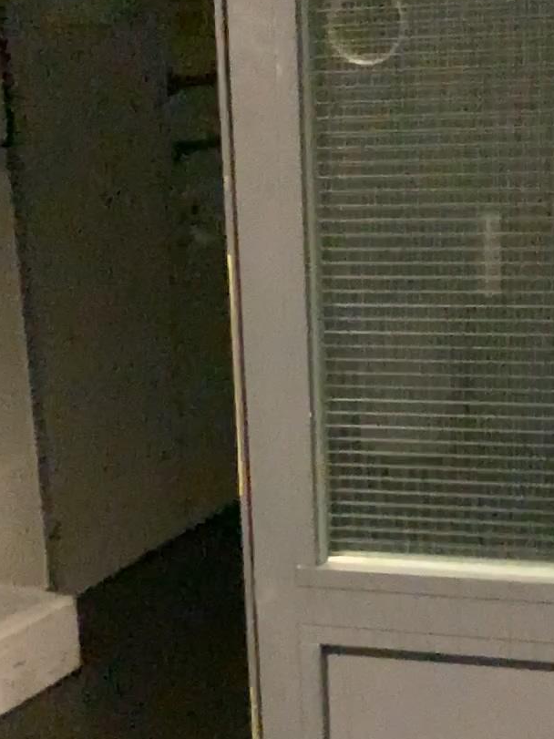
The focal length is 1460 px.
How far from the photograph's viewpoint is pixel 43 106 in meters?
3.98

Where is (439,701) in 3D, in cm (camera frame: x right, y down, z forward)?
(16, 32, 138)

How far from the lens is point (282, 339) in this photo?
1347 mm

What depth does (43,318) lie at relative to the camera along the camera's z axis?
4010mm

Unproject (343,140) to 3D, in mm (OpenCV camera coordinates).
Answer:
(60, -202, 1306)

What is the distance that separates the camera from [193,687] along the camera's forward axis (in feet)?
11.7

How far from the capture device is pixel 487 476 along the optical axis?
52.5 inches

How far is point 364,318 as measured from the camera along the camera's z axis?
52.4 inches

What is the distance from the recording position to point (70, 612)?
13.2 feet

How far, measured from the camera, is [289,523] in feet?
4.53

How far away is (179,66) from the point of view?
15.0 ft
